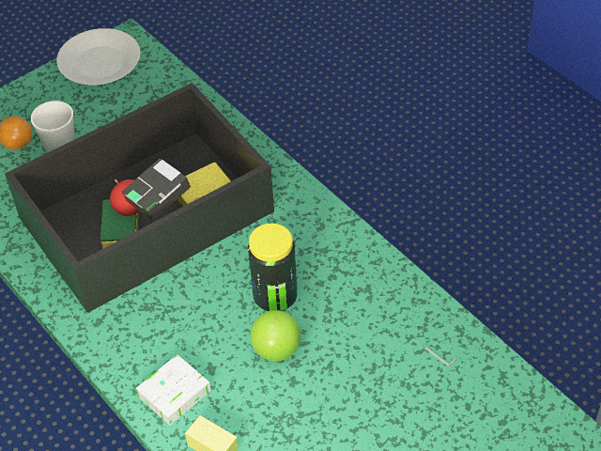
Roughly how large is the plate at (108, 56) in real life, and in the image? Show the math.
Actual size ≈ 16.5 cm
Endpoints: (57, 56), (139, 56)
Apparent size = 139 − 57 = 82 px
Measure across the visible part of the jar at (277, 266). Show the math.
Actual size ≈ 7.3 cm
Endpoints: (250, 269), (295, 265)
Apparent size = √((295 − 250)² + (269 − 265)²) = 45 px
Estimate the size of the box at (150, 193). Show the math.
Actual size ≈ 9.6 cm
Endpoints: (135, 207), (177, 170)
Apparent size = √((177 − 135)² + (207 − 170)²) = 56 px
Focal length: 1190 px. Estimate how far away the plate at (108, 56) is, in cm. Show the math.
Distance = focal length × actual size / apparent size = 1190 × 16.5 / 82 = 239.5 cm
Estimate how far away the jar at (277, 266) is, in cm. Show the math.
Distance = focal length × actual size / apparent size = 1190 × 7.3 / 45 = 193.0 cm
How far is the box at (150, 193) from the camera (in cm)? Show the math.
Distance = focal length × actual size / apparent size = 1190 × 9.6 / 56 = 204.0 cm
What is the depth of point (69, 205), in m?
2.16
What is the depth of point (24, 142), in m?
2.23
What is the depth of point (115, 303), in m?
2.02
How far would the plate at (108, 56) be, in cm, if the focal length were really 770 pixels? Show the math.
Distance = focal length × actual size / apparent size = 770 × 16.5 / 82 = 154.9 cm
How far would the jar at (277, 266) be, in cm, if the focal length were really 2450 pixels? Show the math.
Distance = focal length × actual size / apparent size = 2450 × 7.3 / 45 = 397.4 cm
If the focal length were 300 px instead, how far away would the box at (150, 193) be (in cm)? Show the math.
Distance = focal length × actual size / apparent size = 300 × 9.6 / 56 = 51.4 cm
